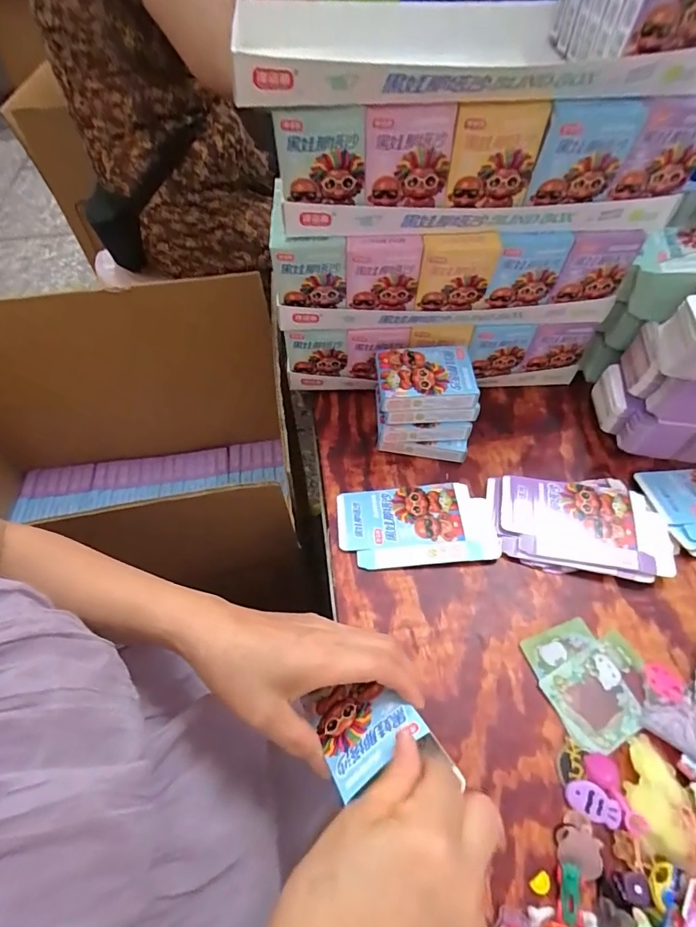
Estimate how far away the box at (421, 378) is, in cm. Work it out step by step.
Endpoints: (377, 381), (475, 377)
True span ≈ 9.8 cm
Apparent span = √((475 - 377)² + (381 - 377)²) = 98 px
Focal length ≈ 470 px
Depth = focal length · true span / apparent span = 470 · 9.8 / 98 = 47.0 cm
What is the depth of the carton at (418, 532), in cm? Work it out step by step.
Endpoints: (337, 532), (493, 519)
True span ≈ 15.4 cm
Apparent span = √((493 - 337)² + (532 - 519)²) = 157 px
Depth = focal length · true span / apparent span = 470 · 15.4 / 157 = 46.1 cm
